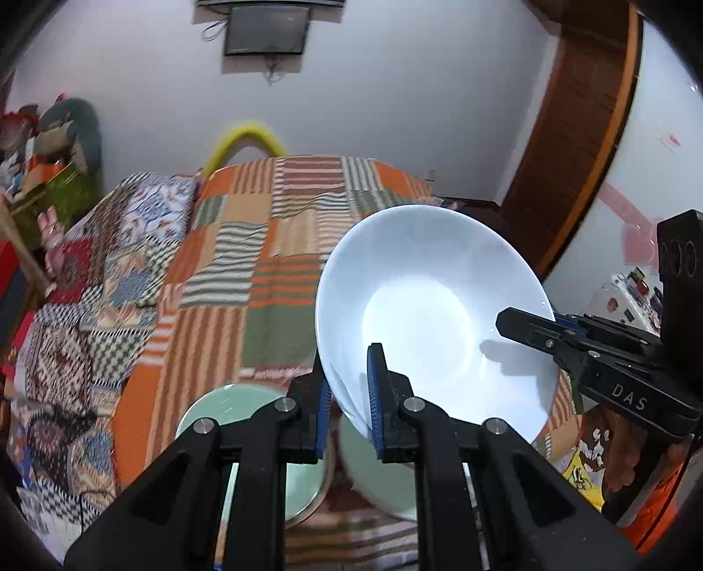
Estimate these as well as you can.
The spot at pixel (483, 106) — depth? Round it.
147 cm, roughly.
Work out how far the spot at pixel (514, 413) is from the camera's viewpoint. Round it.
It's 12 cm away.
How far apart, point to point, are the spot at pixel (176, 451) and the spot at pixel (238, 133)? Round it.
Roughly 151 cm in a straight line.
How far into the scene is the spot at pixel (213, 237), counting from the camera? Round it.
Depth: 54 cm.
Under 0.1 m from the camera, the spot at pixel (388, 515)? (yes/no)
No
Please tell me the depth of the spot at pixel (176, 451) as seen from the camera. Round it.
About 5 cm.
